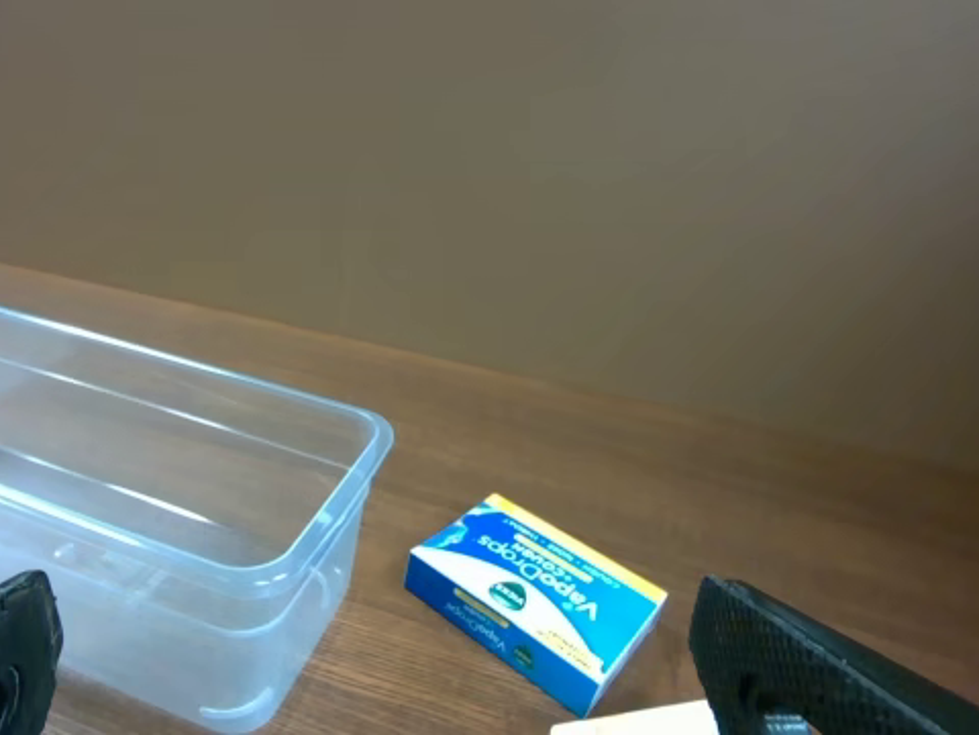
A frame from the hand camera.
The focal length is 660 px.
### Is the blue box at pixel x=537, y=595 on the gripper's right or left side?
right

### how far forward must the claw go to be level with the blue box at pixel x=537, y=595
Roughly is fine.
7 in

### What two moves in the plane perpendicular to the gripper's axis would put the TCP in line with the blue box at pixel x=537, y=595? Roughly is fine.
right 3 in; down 7 in

